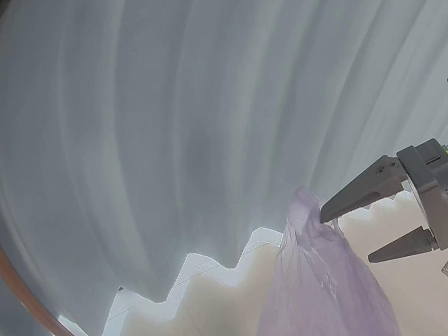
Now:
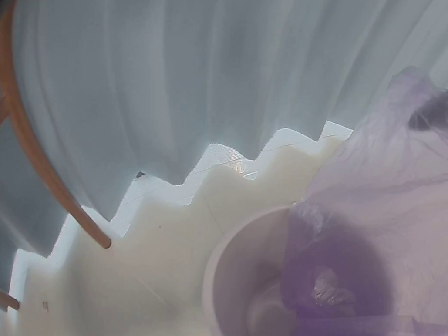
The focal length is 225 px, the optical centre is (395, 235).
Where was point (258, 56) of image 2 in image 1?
[221, 171]
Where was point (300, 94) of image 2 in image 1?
[270, 194]
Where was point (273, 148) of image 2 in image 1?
[251, 250]
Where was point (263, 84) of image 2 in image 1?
[231, 197]
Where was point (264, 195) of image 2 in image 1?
[247, 301]
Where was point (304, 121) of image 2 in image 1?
[278, 219]
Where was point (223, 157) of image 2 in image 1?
[201, 266]
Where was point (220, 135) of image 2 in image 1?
[196, 245]
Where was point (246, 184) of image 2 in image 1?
[227, 292]
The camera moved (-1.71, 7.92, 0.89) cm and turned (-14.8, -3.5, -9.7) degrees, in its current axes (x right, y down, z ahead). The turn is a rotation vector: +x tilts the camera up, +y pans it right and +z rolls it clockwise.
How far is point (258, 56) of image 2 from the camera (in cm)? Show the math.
Match in image 1: (221, 171)
Lens distortion: too large to triangulate
Estimated depth ≈ 32.0 cm
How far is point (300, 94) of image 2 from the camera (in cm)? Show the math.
Match in image 1: (270, 194)
Lens distortion: too large to triangulate
Estimated depth ≈ 55.5 cm
